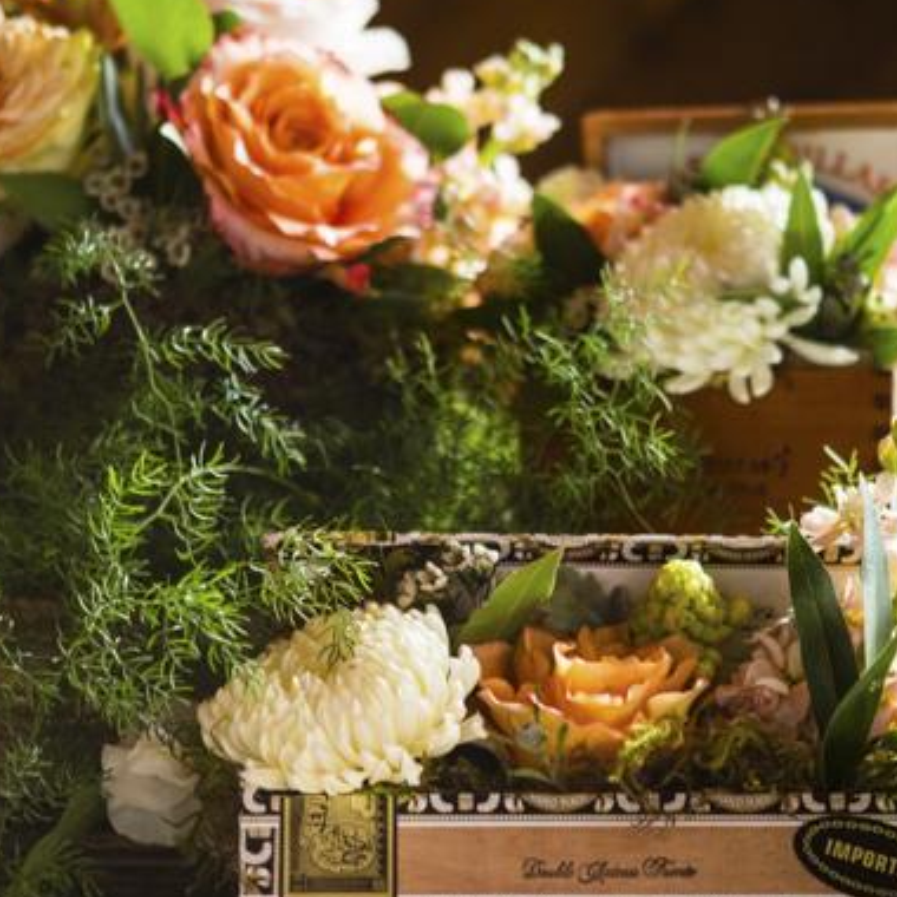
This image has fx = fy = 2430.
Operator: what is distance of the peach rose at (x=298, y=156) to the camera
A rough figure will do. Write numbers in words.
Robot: seven hundred ninety-one millimetres
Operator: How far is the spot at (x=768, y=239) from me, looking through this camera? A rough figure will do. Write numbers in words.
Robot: eight hundred eleven millimetres
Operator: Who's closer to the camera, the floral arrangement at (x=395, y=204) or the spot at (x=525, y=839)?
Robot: the spot at (x=525, y=839)
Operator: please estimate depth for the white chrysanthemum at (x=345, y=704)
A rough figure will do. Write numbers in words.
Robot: six hundred fifty-nine millimetres
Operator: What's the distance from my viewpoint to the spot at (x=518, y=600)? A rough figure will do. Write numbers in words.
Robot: six hundred ninety-one millimetres
